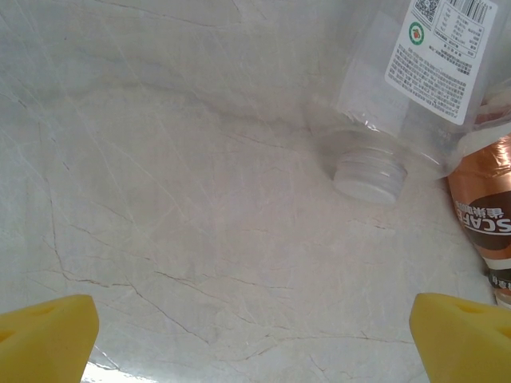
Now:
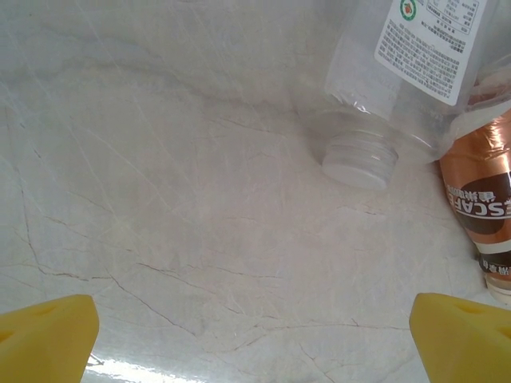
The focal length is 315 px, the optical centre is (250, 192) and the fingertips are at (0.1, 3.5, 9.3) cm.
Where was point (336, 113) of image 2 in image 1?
[347, 131]
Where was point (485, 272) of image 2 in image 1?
[495, 288]
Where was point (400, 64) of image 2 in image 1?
[409, 85]
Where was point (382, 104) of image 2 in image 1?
[392, 123]
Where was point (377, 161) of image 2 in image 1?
[386, 177]
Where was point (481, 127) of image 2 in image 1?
[488, 145]
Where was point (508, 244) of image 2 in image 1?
out of view
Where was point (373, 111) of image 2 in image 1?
[383, 129]
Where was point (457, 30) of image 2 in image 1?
[463, 54]
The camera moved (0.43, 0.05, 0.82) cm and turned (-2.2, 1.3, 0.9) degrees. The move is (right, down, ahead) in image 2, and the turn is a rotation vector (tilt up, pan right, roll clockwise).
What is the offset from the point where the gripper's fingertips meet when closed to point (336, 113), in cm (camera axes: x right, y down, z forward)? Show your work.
Same point in image 1: (347, 131)
Lens distortion: small
Corrected for the turn = (347, 131) rotated by (2.2, -1.3, -0.9) degrees = (339, 117)
Disparity in y = 117 - 113 = 4 px, too small to triangulate
Estimated depth ≈ 17.0 cm
Right of the camera = (x - centre x) * depth / focal length = (336 - 250) * 17.0 / 315 = 4.6 cm
Down from the camera = (y - centre y) * depth / focal length = (113 - 192) * 17.0 / 315 = -4.3 cm
From the fingertips = (right, down, depth) - fingertips = (4.6, -4.3, 17.0) - (0.1, 3.5, 9.3) = (4.5, -7.8, 7.7) cm
Between the fingers? no
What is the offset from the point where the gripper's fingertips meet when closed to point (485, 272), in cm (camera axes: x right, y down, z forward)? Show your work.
Same point in image 1: (495, 288)
Lens distortion: small
Corrected for the turn = (495, 288) rotated by (2.2, -1.3, -0.9) degrees = (483, 270)
Disparity in x = 483 - 485 = -2 px, too small to triangulate
Estimated depth ≈ 24.1 cm
Right of the camera ≈ 18.3 cm
Down from the camera ≈ 6.2 cm
From the fingertips = (right, down, depth) - fingertips = (18.3, 6.2, 24.1) - (0.1, 3.5, 9.3) = (18.2, 2.7, 14.8) cm
Between the fingers? no
